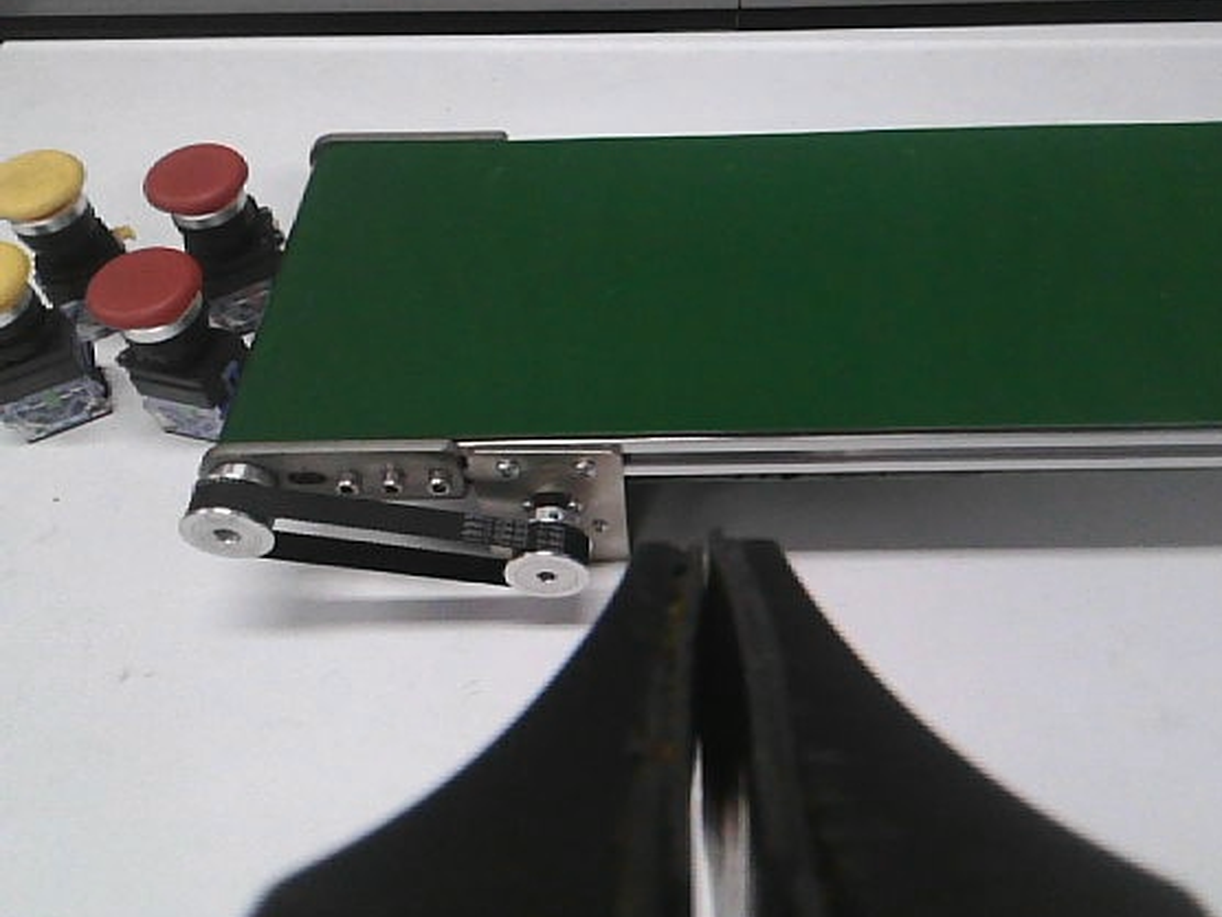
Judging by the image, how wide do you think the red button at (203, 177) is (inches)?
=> 1.5 inches
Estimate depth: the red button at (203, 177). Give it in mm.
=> 417 millimetres
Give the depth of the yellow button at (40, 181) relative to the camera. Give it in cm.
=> 41.7 centimetres
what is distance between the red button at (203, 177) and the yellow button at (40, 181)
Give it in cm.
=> 6.2 centimetres
